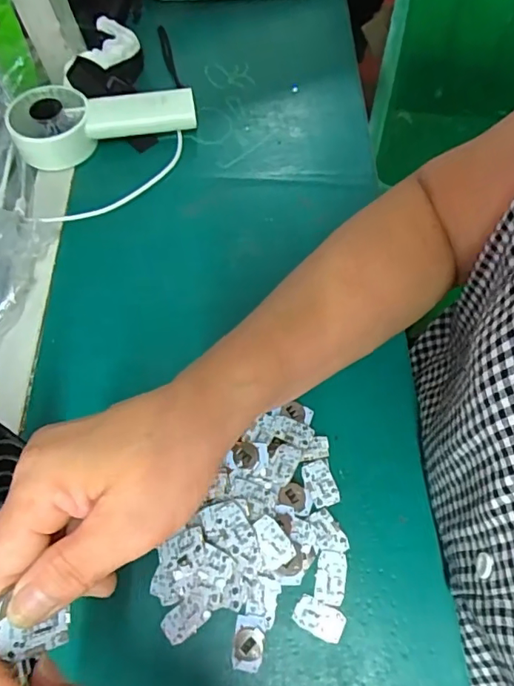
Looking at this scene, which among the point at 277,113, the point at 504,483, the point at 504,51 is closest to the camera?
the point at 504,483

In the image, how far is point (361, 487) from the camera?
35.5 centimetres

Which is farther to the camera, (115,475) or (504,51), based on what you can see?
(504,51)

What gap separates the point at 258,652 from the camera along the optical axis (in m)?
0.310

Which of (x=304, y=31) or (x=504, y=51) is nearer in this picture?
(x=304, y=31)

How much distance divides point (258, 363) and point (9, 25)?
1.529 ft

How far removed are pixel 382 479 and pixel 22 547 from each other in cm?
24.0

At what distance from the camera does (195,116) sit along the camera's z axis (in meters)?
0.514

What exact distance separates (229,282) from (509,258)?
0.795 ft

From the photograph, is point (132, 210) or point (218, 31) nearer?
point (132, 210)

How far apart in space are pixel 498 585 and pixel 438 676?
92mm

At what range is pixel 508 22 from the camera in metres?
0.929

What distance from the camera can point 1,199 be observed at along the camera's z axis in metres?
0.486

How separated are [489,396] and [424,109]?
97.6 centimetres

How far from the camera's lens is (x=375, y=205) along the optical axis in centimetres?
32.4

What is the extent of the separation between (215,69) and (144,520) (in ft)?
1.730

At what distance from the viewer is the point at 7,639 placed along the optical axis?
7.77 inches

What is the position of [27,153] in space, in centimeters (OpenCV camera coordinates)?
(-22.3, -18.3, 50.0)

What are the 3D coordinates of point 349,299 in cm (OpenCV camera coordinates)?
(4.9, -2.3, 27.6)

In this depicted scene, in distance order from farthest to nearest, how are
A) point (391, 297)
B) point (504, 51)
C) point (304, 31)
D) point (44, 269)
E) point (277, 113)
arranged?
point (504, 51) > point (304, 31) > point (277, 113) > point (44, 269) > point (391, 297)

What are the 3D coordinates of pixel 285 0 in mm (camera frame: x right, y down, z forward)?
(34, -408, 616)

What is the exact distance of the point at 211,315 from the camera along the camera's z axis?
17.27 inches

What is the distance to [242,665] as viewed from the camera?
1.013ft
